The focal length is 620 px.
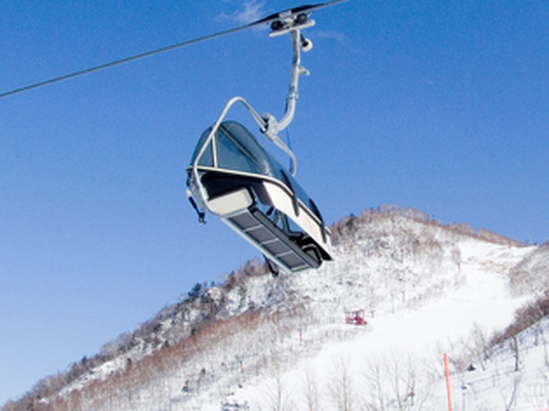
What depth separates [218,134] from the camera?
22.9ft

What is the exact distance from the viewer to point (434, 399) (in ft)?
233

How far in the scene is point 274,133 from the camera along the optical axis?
23.8ft

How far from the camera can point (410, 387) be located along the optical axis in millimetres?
48609

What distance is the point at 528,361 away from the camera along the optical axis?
7207 cm

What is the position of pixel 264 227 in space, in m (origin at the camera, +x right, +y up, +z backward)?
(-0.11, -0.25, -7.41)

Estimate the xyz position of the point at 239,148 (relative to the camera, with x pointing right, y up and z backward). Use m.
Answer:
(-0.38, 0.64, -7.07)

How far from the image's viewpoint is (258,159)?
7.19m

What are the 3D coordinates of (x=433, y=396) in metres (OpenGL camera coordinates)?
(18.78, -22.46, -72.58)

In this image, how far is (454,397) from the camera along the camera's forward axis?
71.0m

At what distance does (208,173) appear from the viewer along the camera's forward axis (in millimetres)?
6851

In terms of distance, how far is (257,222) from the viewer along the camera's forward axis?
726 cm
